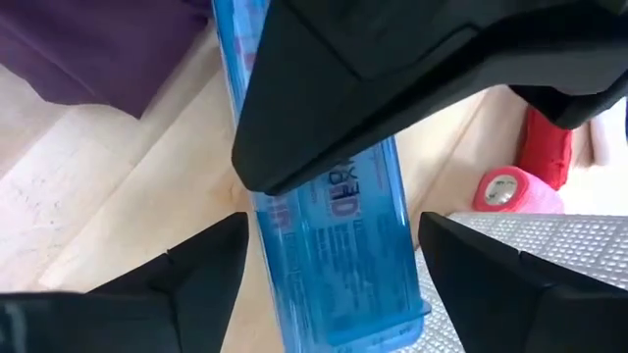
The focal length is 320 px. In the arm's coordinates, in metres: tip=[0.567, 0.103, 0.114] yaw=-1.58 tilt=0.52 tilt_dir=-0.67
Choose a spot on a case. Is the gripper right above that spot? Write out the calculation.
Case: pixel (338, 244)
Where the gripper would land: (343, 231)
Error right in the image ≈ -0.004 m
Error up in the image ≈ -0.003 m
Image right, in the arm's axes = (cos(yaw), sin(yaw)) = (cos(-1.58), sin(-1.58)) = (-0.009, -1.000)
Image up, in the arm's axes = (-sin(yaw), cos(yaw)) = (1.000, -0.009)
Move = error right × image right + error up × image up = -0.004 × (-0.009, -1.000) + (-0.003) × (1.000, -0.009) = (-0.003, 0.004) m
Goal = tip + move = (0.567, 0.103) + (-0.003, 0.004) = (0.564, 0.107) m
Distance to move = √((-0.003)² + 0.004²) = 0.005 m
Lined up (within 0.02 m)? 0.005 < 0.02, so yes
